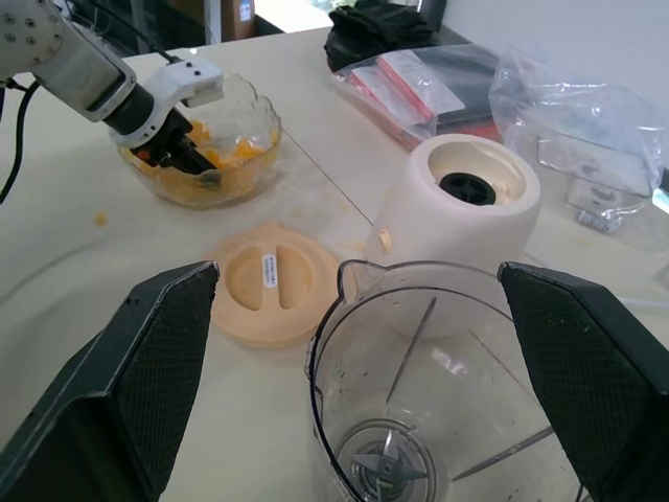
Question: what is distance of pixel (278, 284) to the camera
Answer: 0.374m from the camera.

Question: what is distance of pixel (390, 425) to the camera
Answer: 0.293m from the camera.

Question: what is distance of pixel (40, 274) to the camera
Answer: 0.372m from the camera.

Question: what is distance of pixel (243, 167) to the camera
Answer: 0.416m from the camera.

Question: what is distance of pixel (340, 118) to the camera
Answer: 0.602m from the camera.

